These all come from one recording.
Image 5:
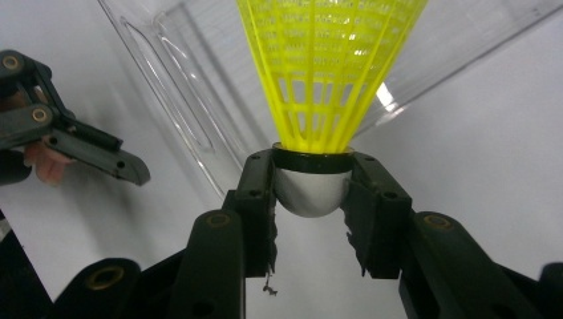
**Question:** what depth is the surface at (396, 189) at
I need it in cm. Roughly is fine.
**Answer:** 8

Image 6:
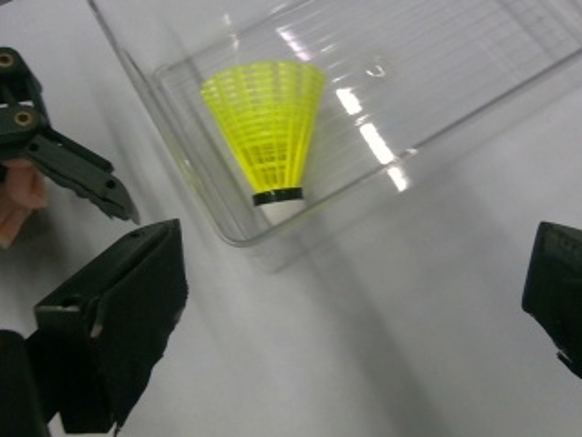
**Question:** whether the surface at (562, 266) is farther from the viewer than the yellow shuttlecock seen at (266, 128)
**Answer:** no

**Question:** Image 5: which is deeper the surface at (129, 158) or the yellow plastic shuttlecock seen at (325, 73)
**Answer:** surface at (129, 158)

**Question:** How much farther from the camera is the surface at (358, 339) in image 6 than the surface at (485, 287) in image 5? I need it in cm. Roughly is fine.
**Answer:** 15

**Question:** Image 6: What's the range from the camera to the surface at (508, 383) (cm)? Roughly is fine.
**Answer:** 19

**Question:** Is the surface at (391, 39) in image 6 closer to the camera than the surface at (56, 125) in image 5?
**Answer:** no

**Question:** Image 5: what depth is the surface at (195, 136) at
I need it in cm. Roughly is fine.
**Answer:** 22

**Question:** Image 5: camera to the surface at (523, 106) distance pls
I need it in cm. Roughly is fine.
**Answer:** 20

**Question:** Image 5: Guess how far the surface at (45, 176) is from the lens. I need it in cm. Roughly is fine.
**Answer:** 16

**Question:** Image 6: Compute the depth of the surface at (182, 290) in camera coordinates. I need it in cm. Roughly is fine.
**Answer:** 9

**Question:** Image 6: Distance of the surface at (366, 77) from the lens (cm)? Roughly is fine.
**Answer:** 25

